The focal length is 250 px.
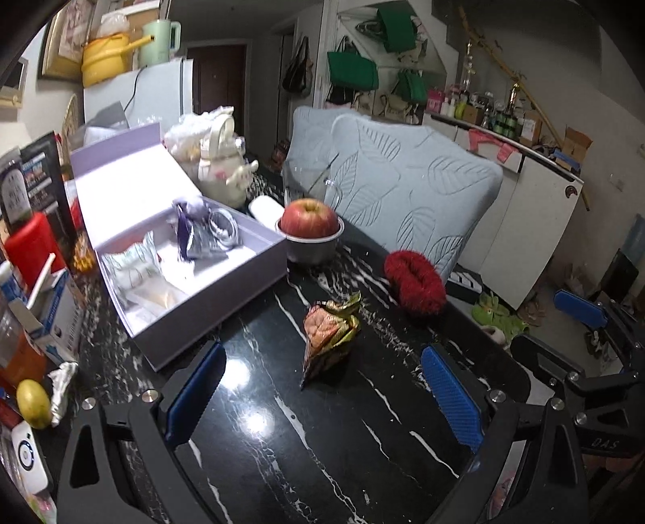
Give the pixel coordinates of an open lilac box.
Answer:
(182, 258)

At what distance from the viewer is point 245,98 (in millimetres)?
2978

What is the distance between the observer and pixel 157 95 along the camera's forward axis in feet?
2.127

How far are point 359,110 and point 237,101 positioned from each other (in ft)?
7.633

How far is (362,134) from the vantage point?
54.0cm

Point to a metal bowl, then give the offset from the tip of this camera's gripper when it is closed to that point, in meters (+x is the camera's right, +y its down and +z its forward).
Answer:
(312,252), offset (-0.012, -0.062, 0.198)

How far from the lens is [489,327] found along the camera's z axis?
3.773 feet

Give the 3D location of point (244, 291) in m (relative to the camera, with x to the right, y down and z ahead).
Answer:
(-0.092, 0.022, 0.284)

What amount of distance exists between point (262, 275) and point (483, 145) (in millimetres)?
1432

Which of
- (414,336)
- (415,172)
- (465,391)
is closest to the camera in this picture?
(465,391)

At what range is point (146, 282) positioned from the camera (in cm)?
25.0

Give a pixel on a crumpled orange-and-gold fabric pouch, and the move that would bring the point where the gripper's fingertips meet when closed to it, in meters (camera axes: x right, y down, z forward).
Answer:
[330, 327], offset (0.008, 0.012, 0.077)

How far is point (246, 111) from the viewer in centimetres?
312.2

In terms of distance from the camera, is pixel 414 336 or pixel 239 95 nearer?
pixel 414 336

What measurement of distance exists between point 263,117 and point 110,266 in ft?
11.305

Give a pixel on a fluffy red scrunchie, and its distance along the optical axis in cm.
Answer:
[413,283], 28.1 cm

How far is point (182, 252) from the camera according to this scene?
0.332 meters

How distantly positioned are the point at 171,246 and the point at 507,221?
1.601 meters

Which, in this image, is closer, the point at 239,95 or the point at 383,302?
the point at 383,302

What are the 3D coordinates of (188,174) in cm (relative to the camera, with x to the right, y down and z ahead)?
(-30.9, -22.9, 48.4)

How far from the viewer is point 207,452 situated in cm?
15.5
